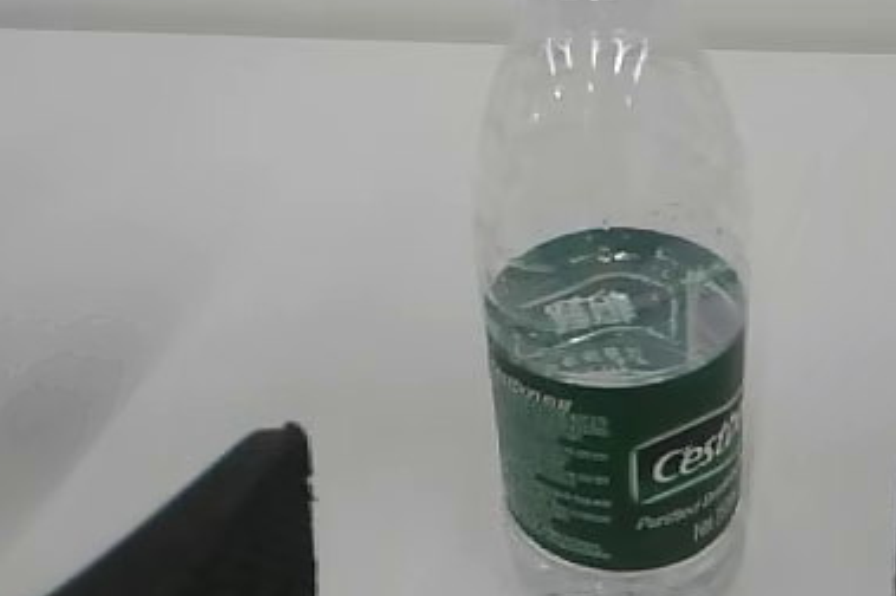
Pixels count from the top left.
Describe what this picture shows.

A clear plastic bottle with a green label, partly filled with clear liquid, stands on a plain white surface, with a dark pointed shape at the lower left.

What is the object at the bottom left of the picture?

It is a black, pointed shape that is probably part of the gripper.

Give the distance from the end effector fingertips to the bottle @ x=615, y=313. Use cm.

approximately 12.8 cm

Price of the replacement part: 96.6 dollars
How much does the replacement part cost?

96.6 dollars

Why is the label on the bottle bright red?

It isn't red; it's dark green.

